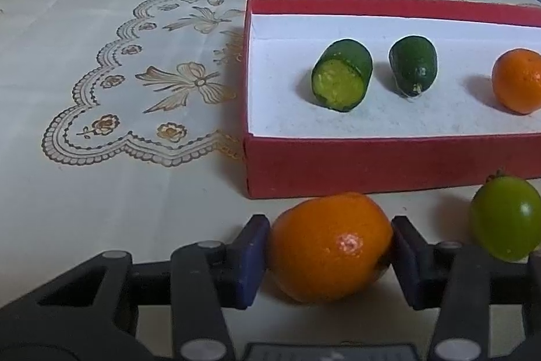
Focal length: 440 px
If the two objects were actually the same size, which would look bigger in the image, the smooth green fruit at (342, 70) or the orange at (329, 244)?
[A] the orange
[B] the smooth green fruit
[A]

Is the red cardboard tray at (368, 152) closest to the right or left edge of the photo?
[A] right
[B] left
[A]

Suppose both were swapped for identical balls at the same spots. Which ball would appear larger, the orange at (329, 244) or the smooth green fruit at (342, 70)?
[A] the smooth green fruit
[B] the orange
[B]

